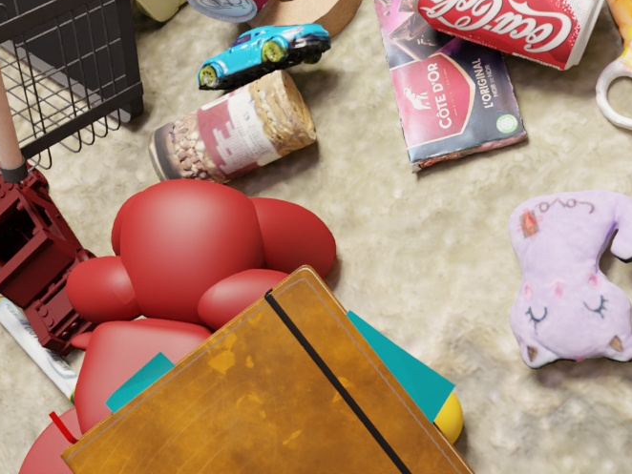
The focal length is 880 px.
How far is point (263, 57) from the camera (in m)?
0.603
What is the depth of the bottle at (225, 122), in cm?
60.9
